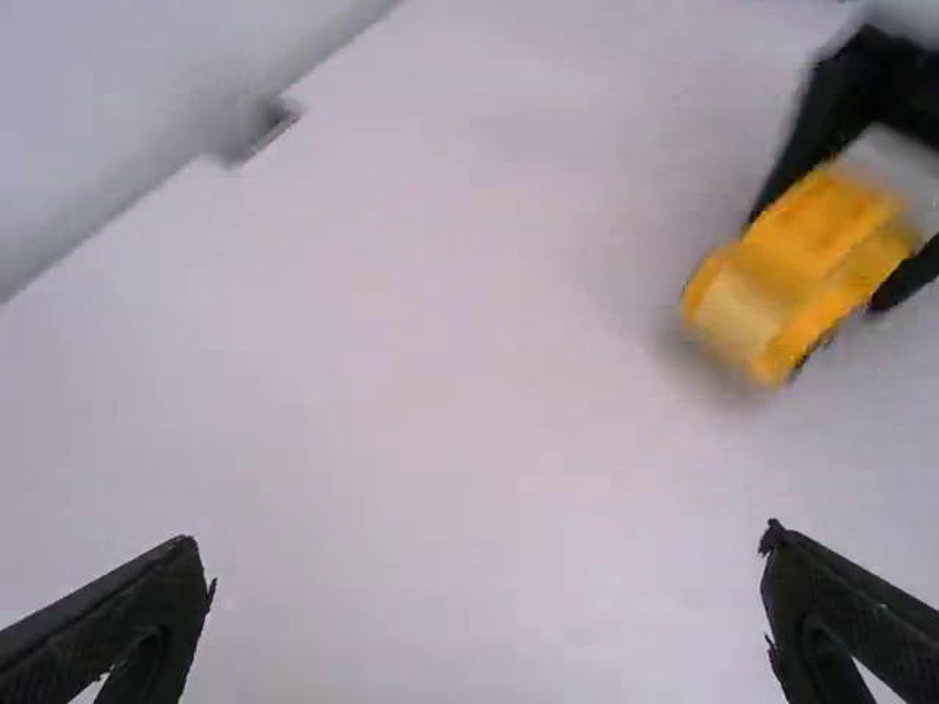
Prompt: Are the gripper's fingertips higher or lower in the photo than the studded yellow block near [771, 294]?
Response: lower

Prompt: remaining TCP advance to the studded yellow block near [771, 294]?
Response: 14.0 cm

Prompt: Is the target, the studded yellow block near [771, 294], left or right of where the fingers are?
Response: right

